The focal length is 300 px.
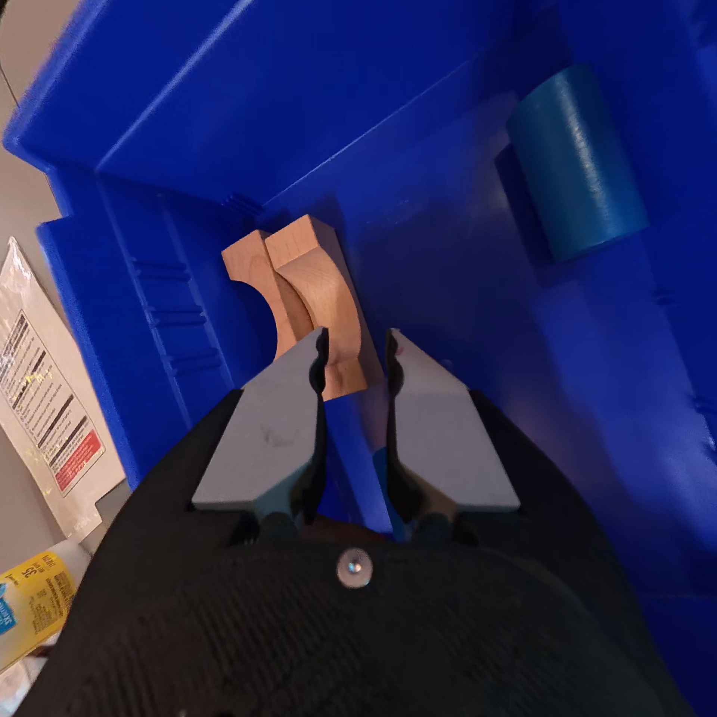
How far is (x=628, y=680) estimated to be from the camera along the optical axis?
40 millimetres

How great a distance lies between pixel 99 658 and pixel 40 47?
429mm

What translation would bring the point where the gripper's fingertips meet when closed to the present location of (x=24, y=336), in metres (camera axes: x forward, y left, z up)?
(0.174, 0.362, 0.009)

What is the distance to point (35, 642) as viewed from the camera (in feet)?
0.975

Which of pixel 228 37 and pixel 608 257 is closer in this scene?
pixel 228 37

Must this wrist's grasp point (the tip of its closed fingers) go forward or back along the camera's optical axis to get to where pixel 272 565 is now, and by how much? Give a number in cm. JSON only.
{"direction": "back", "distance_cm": 10.3}

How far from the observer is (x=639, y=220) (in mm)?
104

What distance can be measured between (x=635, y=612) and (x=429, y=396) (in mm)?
58

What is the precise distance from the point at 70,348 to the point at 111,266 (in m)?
0.250

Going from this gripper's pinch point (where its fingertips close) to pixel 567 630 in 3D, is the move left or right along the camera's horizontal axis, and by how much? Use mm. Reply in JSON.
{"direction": "right", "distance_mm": 31}

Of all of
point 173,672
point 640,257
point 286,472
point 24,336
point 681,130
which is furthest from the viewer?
point 24,336

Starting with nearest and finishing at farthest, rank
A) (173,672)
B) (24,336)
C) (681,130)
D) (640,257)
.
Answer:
(173,672)
(681,130)
(640,257)
(24,336)

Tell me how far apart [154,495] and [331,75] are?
163 mm

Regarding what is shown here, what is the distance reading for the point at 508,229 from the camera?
143mm

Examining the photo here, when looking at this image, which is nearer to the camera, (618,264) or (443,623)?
(443,623)

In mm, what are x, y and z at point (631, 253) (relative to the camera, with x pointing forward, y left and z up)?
(126, -115, 44)

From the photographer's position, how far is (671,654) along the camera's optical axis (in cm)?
12.0

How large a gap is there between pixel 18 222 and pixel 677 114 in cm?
48.6

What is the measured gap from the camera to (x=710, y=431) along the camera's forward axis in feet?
0.408

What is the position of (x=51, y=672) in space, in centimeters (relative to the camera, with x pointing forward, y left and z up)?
(4.2, 4.3, -4.4)

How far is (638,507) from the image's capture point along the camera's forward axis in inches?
5.46

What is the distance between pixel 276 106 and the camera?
130 mm

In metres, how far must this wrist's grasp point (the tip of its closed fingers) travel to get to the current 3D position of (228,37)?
0.116

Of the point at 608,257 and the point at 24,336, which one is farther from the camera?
the point at 24,336

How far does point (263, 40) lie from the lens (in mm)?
106

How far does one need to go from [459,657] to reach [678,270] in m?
0.144

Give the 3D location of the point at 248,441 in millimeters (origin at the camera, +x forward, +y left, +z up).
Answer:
(77, 28, -21)
